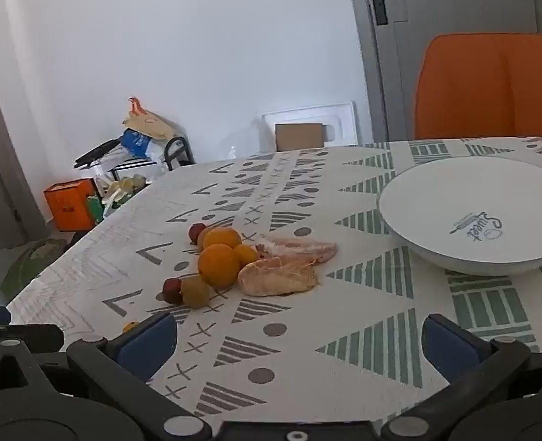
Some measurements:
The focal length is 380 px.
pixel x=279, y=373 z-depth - 9.9 in
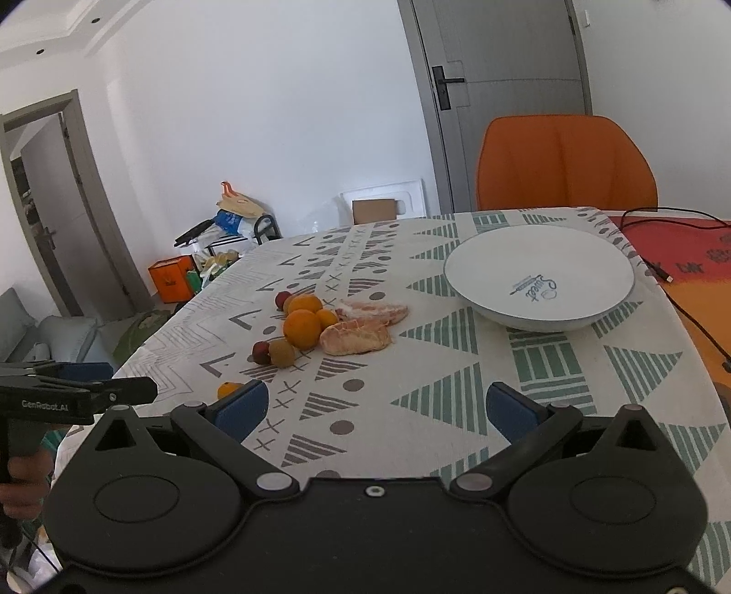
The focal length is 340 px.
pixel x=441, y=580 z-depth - 1.4 in
